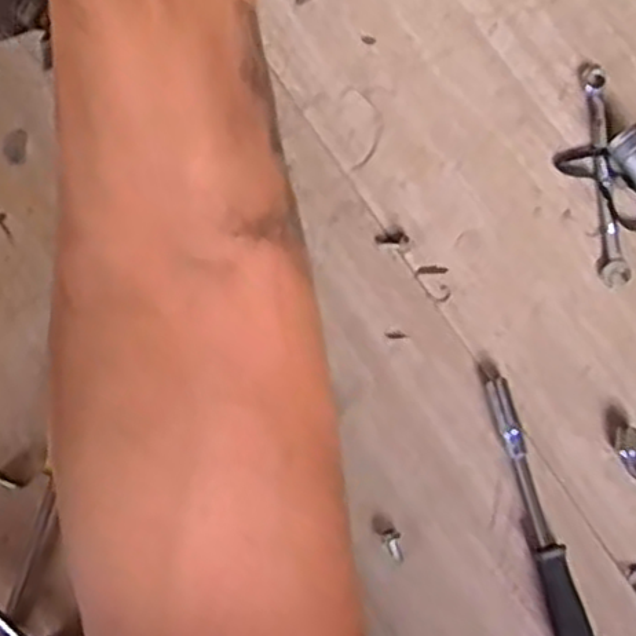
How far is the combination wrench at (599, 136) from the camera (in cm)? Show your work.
Opposite edges: (587, 65), (616, 285)
Actual size across the view ~ 15.2 cm
Apparent size = sqrt((616 - 587)**2 + (285 - 65)**2) = 222 px
Focal length ~ 920 px
Depth = focal length * actual size / apparent size = 920 * 15.2 / 222 = 63.0 cm
